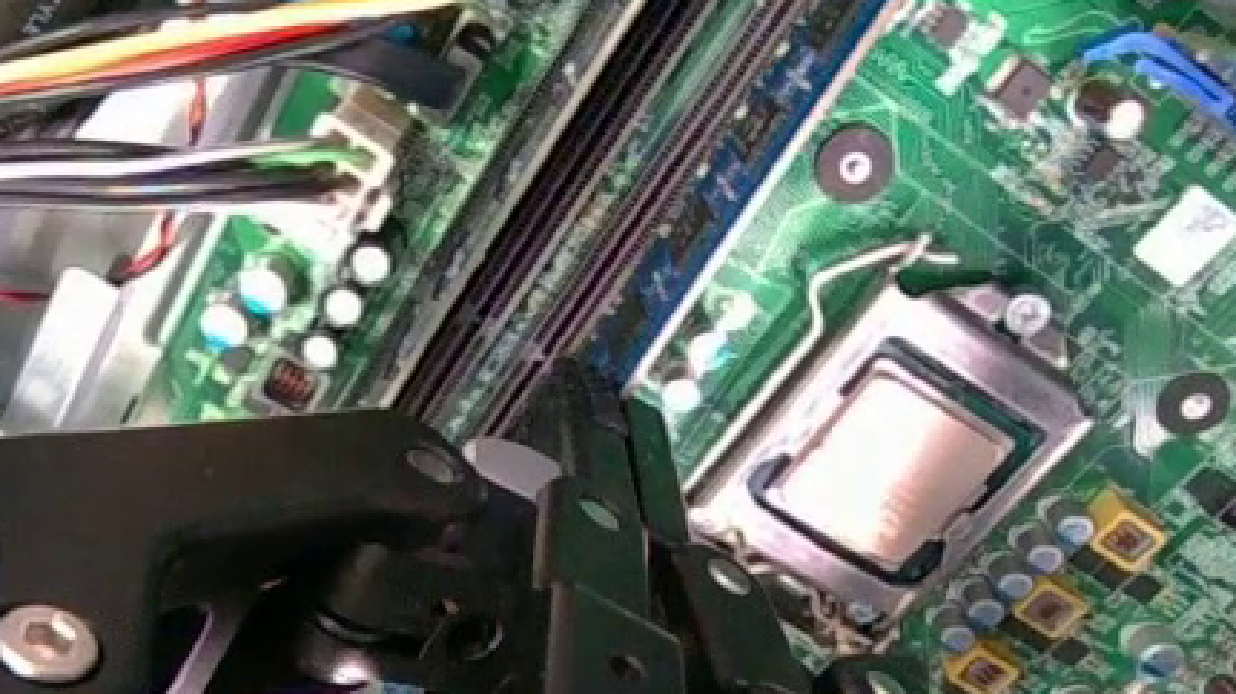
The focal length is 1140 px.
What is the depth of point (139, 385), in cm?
21.2
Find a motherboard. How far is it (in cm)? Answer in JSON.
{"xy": [942, 162], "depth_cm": 17.5}
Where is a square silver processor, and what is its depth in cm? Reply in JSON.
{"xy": [901, 463], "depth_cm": 19.6}
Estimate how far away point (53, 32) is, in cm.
12.5
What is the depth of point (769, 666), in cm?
11.7
